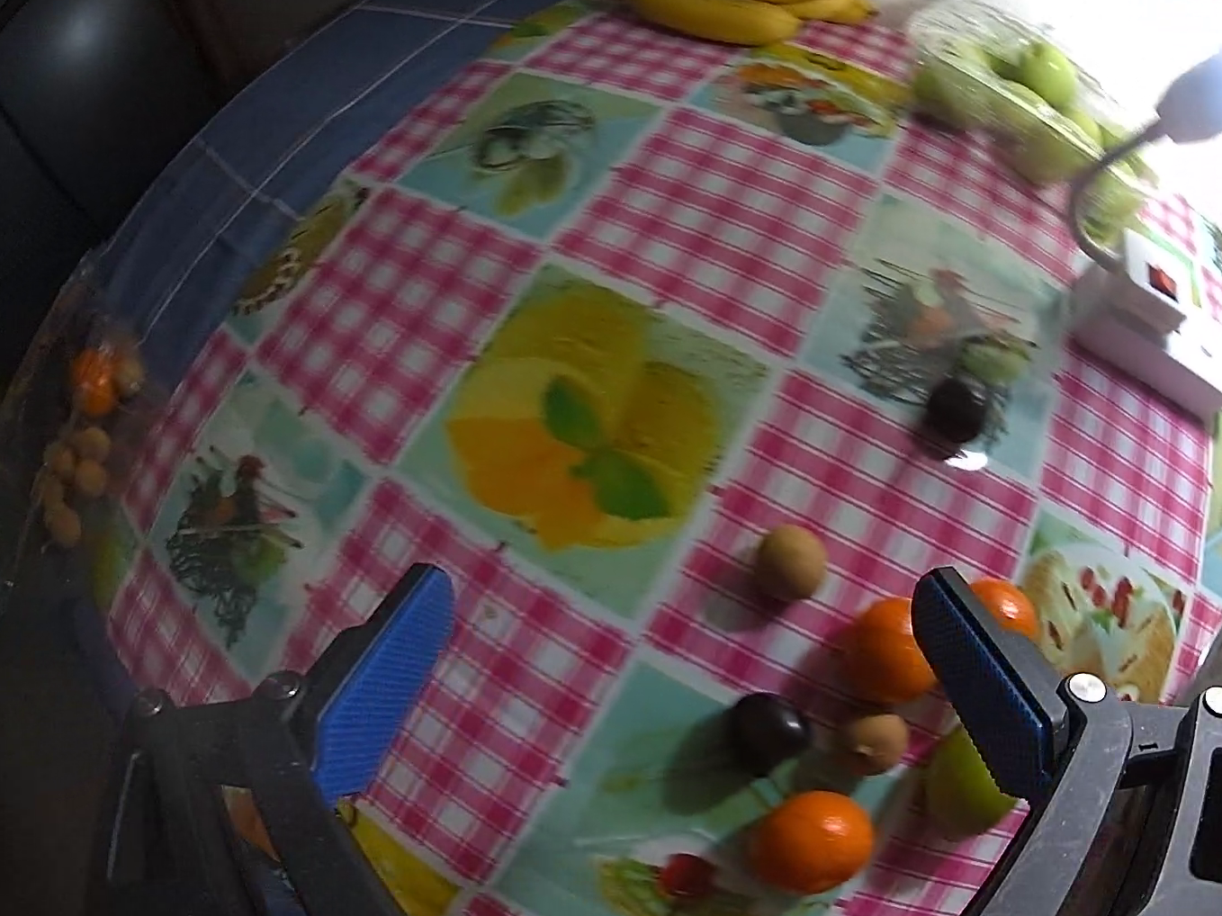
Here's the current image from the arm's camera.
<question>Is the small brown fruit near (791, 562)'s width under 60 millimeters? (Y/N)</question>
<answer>Y</answer>
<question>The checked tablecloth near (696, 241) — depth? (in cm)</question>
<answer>24.4 centimeters</answer>
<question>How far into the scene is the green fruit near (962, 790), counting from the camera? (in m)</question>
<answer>0.128 meters</answer>
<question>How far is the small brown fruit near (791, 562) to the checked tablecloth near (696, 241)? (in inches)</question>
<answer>5.8 inches</answer>
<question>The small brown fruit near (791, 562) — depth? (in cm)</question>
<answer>16.9 centimeters</answer>
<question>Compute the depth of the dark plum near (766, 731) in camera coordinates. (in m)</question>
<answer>0.147 meters</answer>
